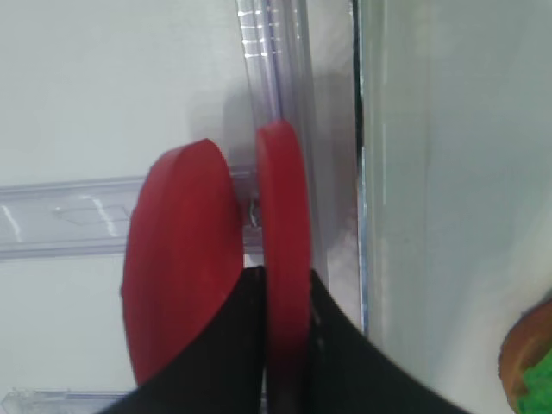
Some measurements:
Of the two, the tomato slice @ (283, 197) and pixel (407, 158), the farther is pixel (407, 158).
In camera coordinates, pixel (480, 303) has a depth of 7.2 inches.
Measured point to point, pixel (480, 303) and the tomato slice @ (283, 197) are 5.4 inches apart.
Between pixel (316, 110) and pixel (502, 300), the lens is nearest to pixel (316, 110).
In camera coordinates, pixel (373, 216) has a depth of 6.6 inches.
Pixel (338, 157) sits 6.2 inches from the camera.
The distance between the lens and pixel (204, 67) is 5.8 inches.
